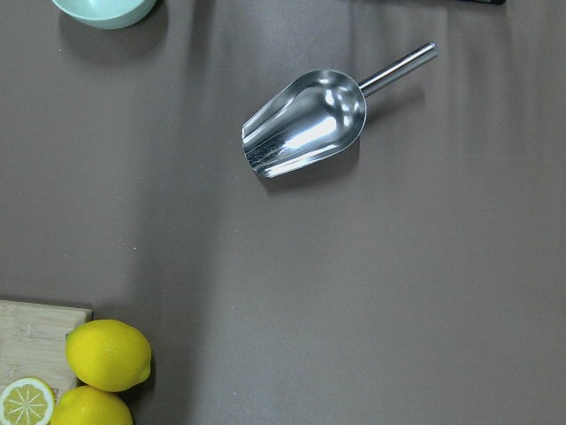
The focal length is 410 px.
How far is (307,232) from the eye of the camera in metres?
0.475

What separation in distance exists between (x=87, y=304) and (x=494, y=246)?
1.551 ft

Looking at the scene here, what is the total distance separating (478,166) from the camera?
48.6 centimetres

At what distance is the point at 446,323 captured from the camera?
464 mm

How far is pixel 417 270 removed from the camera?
0.471 meters

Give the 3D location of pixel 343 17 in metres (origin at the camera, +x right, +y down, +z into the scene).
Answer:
(0.074, -0.241, 0.508)

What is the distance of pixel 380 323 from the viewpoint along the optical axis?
463 millimetres

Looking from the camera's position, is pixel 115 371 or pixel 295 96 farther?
pixel 295 96

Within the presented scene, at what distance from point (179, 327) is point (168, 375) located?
54 mm

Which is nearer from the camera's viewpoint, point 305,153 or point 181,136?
point 305,153

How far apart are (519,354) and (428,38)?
38.8cm

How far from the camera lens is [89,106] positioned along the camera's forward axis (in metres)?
0.492

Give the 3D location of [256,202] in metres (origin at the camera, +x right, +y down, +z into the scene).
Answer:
(-0.032, -0.010, 0.479)

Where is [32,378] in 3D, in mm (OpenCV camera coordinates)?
(-271, 180, 438)

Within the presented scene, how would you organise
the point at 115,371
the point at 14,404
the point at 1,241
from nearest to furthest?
1. the point at 115,371
2. the point at 14,404
3. the point at 1,241

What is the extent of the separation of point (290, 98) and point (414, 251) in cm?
22.5

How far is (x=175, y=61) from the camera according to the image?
50.0 cm

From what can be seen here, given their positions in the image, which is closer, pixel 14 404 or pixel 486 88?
pixel 14 404

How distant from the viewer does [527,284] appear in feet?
1.540

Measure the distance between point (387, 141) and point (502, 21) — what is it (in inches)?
8.42

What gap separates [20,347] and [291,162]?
35.8cm

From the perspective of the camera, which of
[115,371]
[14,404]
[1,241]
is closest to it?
[115,371]

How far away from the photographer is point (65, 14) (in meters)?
0.507
